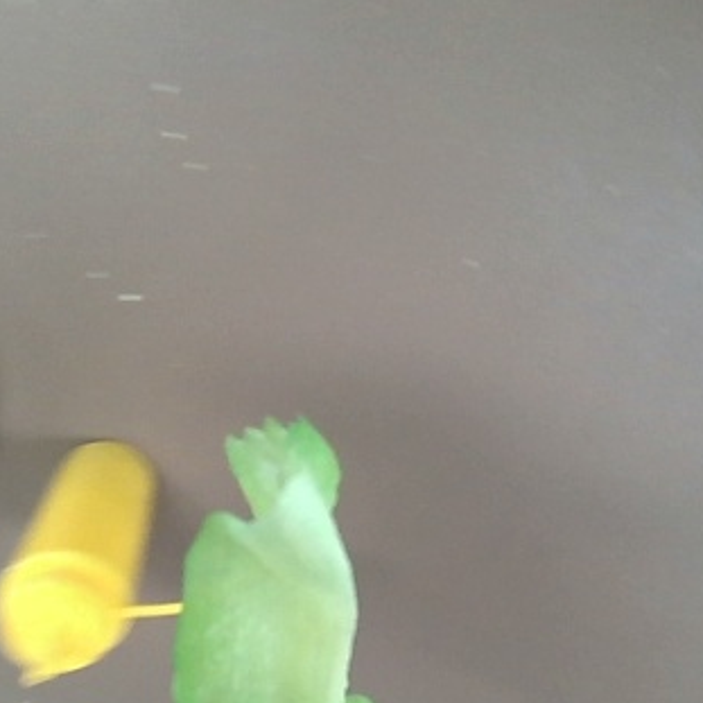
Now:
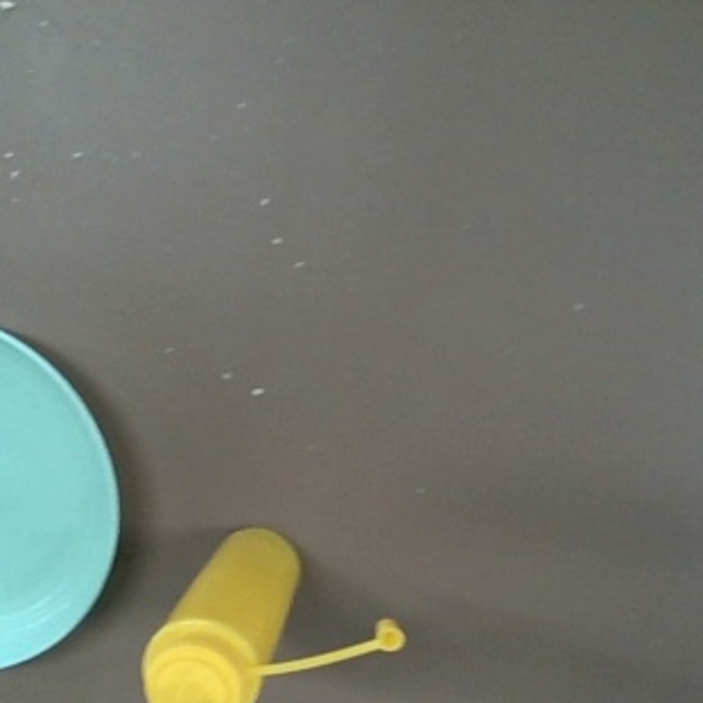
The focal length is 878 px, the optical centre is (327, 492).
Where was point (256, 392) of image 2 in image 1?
[127, 297]
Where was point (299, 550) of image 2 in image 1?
[156, 470]
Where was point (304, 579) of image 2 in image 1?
[161, 502]
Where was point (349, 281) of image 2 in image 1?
[245, 193]
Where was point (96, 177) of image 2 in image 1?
out of view
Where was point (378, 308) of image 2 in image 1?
[272, 227]
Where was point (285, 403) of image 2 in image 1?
[159, 313]
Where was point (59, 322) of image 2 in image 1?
out of view
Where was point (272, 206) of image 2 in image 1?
[172, 94]
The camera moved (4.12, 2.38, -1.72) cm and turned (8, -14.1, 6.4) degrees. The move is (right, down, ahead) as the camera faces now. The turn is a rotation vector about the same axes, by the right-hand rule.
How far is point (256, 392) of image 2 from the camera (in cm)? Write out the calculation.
Match in image 1: (127, 297)
Lens distortion: small
Corrected for the turn = (127, 297) rotated by (-8, 14.1, -6.4) degrees = (335, 437)
Disparity in x = 335 - 256 = 79 px
Pixels from centre = 335 - 327 = 8 px
Depth = (focal length · move right - pixels from centre · move ahead) / disparity = (878 · 4.12 - 8 · (-1.72)) / 79 = (3617.36 - (-13.76)) / 79 = 3631.12 / 79 = 46.0 cm
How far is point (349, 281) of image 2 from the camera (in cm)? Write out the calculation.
Match in image 1: (245, 193)
Lens distortion: small
Corrected for the turn = (245, 193) rotated by (-8, 14.1, -6.4) degrees = (436, 323)
Disparity in x = 436 - 349 = 87 px
Pixels from centre = 436 - 327 = 109 px
Depth = (focal length · move right - pixels from centre · move ahead) / disparity = (878 · 4.12 - 109 · (-1.72)) / 87 = (3617.36 - (-187.48)) / 87 = 3804.84 / 87 = 43.7 cm
